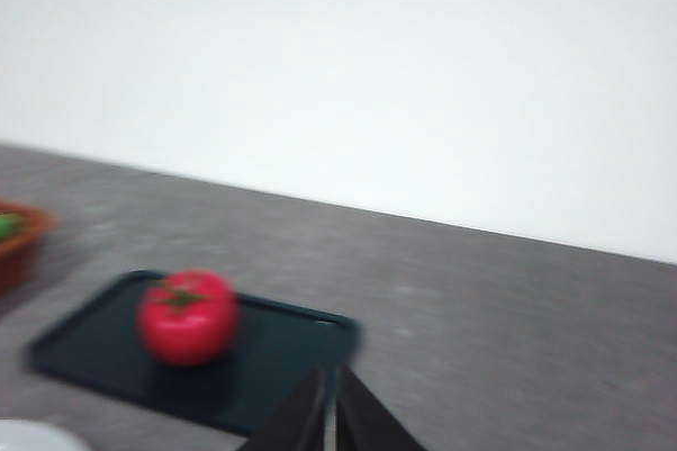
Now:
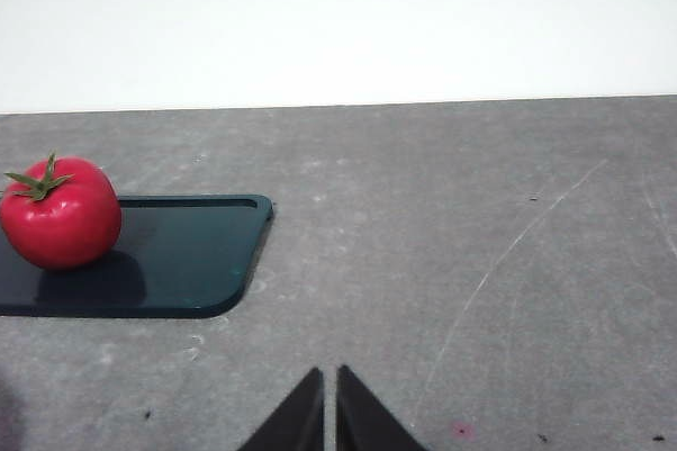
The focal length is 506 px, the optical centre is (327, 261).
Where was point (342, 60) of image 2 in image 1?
[449, 184]
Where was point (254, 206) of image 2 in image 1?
[345, 329]
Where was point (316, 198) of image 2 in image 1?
[402, 331]
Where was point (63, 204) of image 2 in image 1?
[193, 318]
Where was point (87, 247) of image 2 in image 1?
[203, 354]
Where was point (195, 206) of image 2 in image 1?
[294, 317]
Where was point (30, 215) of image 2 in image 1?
[164, 322]
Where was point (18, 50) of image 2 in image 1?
[170, 123]
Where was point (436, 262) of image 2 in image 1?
[504, 439]
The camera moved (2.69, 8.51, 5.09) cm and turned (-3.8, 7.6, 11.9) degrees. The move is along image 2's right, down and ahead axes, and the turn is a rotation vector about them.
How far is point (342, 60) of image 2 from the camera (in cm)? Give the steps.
Same point in image 1: (449, 184)
Lens distortion: small
With the camera's turn undone = (449, 184) rotated by (3.8, -7.6, -11.9) degrees = (360, 135)
Parallax in y = 135 - 60 = 75 px
Pixels from centre = 135 - 261 = -126 px
Depth = (focal length × move down - pixels from centre × move ahead) / parallax = (506 × 8.51 - (-126) × 5.09) / 75 = (4306.06 - (-641.34)) / 75 = 4947.4 / 75 = 66.0 cm
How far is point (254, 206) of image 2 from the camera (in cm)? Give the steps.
Same point in image 1: (345, 329)
Lens distortion: small
With the camera's turn undone = (345, 329) rotated by (3.8, -7.6, -11.9) degrees = (288, 297)
Parallax in y = 297 - 206 = 91 px
Pixels from centre = 297 - 261 = 36 px
Depth = (focal length × move down - pixels from centre × move ahead) / parallax = (506 × 8.51 - 36 × 5.09) / 91 = (4306.06 - 183.24) / 91 = 4122.82 / 91 = 45.3 cm
